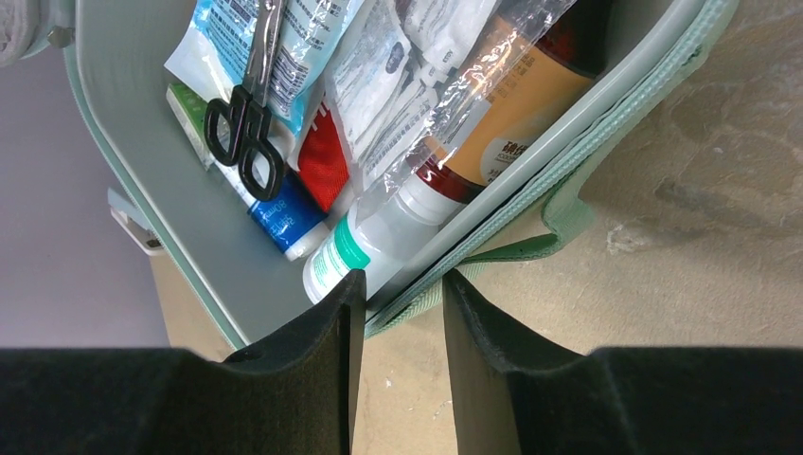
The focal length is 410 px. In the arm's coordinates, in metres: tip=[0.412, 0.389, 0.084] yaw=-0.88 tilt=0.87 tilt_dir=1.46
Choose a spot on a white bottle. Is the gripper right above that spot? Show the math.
White bottle: at (375, 246)
Spot straight below the gripper: (404, 276)
Offset right in the image ≈ -0.029 m
Offset up in the image ≈ 0.001 m
Image right, in the arm's axes = (cos(yaw), sin(yaw)) = (cos(-0.88), sin(-0.88)) = (0.637, -0.771)
Image up, in the arm's axes = (-sin(yaw), cos(yaw)) = (0.771, 0.637)
Move = offset right × image right + offset up × image up = -0.029 × (0.637, -0.771) + 0.001 × (0.771, 0.637) = (-0.018, 0.023) m
Target = tip + move = (0.412, 0.389) + (-0.018, 0.023) = (0.394, 0.412) m
Distance to move = √((-0.018)² + 0.023²) = 0.029 m
Lined up (within 0.02 m)? 0.029 ≥ 0.02, so no
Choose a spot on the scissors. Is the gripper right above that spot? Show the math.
Scissors: at (243, 113)
Spot straight below the gripper: (404, 276)
Offset right in the image ≈ -0.108 m
Offset up in the image ≈ 0.055 m
Image right, in the arm's axes = (cos(yaw), sin(yaw)) = (cos(-0.88), sin(-0.88)) = (0.637, -0.771)
Image up, in the arm's axes = (-sin(yaw), cos(yaw)) = (0.771, 0.637)
Move = offset right × image right + offset up × image up = -0.108 × (0.637, -0.771) + 0.055 × (0.771, 0.637) = (-0.026, 0.118) m
Target = tip + move = (0.412, 0.389) + (-0.026, 0.118) = (0.386, 0.507) m
Distance to move = √((-0.026)² + 0.118²) = 0.121 m
Lined up (within 0.02 m)? 0.121 ≥ 0.02, so no
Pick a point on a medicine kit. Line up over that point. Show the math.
Medicine kit: at (425, 118)
Spot straight below the gripper: (404, 276)
Offset right in the image ≈ 0.000 m
Offset up in the image ≈ 0.055 m
Image right, in the arm's axes = (cos(yaw), sin(yaw)) = (cos(-0.88), sin(-0.88)) = (0.637, -0.771)
Image up, in the arm's axes = (-sin(yaw), cos(yaw)) = (0.771, 0.637)
Move = offset right × image right + offset up × image up = 0.000 × (0.637, -0.771) + 0.055 × (0.771, 0.637) = (0.042, 0.035) m
Target = tip + move = (0.412, 0.389) + (0.042, 0.035) = (0.454, 0.424) m
Distance to move = √(0.042² + 0.035²) = 0.055 m
Lined up before the move (within 0.02 m)? 0.055 ≥ 0.02, so no
